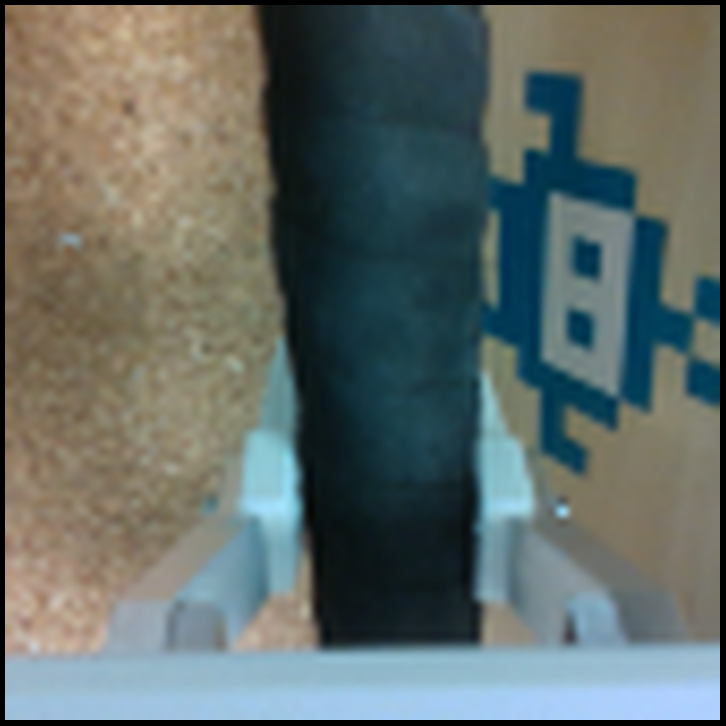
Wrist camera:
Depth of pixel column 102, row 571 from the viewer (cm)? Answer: 27.4
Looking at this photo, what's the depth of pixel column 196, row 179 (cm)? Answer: 25.1
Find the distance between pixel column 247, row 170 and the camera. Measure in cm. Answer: 25.5
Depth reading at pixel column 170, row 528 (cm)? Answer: 27.6
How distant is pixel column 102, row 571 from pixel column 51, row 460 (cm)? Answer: 3.9
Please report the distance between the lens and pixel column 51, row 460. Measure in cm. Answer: 26.1
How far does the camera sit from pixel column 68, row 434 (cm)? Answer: 26.0
